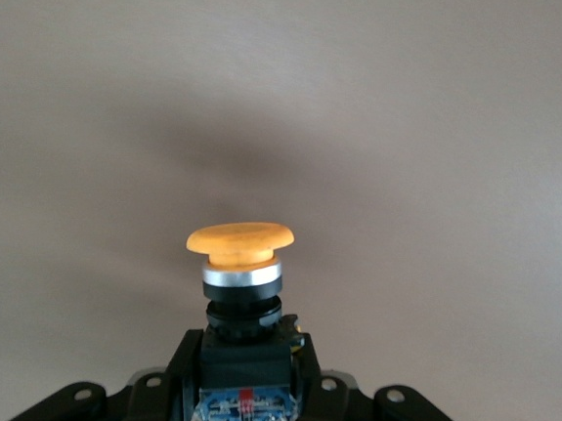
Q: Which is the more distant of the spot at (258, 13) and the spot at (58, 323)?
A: the spot at (58, 323)
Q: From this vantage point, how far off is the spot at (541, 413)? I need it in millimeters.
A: 394 mm
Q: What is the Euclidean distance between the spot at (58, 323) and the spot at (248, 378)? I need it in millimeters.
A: 270 mm
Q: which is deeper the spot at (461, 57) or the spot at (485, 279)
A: the spot at (485, 279)
